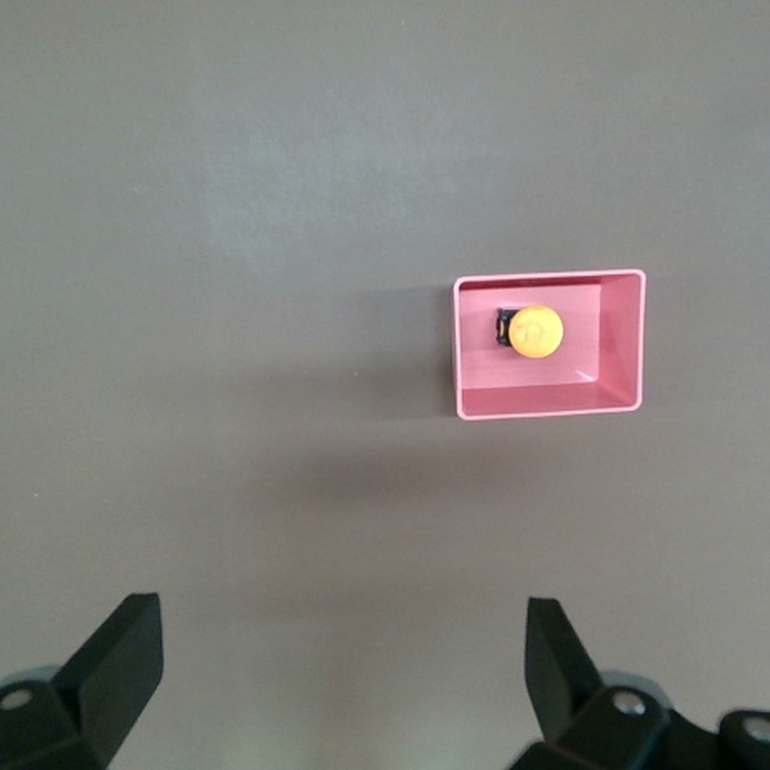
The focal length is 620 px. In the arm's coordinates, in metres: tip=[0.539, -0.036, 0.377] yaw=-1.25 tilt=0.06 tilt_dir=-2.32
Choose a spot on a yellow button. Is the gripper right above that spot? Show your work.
Yellow button: at (534, 329)
Going straight down, the gripper lands at: (360, 382)
Error right in the image ~ 0.128 m
Error up in the image ~ 0.051 m
Image right, in the arm's axes = (cos(yaw), sin(yaw)) = (cos(-1.25), sin(-1.25)) = (0.315, -0.949)
Image up, in the arm's axes = (-sin(yaw), cos(yaw)) = (0.949, 0.315)
Move = error right * image right + error up * image up = 0.128 * (0.315, -0.949) + 0.051 * (0.949, 0.315) = (0.089, -0.105) m
Goal = tip + move = (0.539, -0.036) + (0.089, -0.105) = (0.628, -0.141) m
Length of the move = sqrt(0.089**2 + (-0.105)**2) = 0.138 m
Lined up (within 0.02 m)? 0.138 >= 0.02, so no
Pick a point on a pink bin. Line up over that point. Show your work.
Pink bin: at (595, 372)
Going straight down, the gripper lands at: (360, 382)
Error right in the image ~ 0.206 m
Error up in the image ~ 0.007 m
Image right, in the arm's axes = (cos(yaw), sin(yaw)) = (cos(-1.25), sin(-1.25)) = (0.315, -0.949)
Image up, in the arm's axes = (-sin(yaw), cos(yaw)) = (0.949, 0.315)
Move = error right * image right + error up * image up = 0.206 * (0.315, -0.949) + 0.007 * (0.949, 0.315) = (0.072, -0.193) m
Goal = tip + move = (0.539, -0.036) + (0.072, -0.193) = (0.611, -0.229) m
Length of the move = sqrt(0.072**2 + (-0.193)**2) = 0.206 m
Lined up to begin with (within 0.02 m)? 0.206 >= 0.02, so no
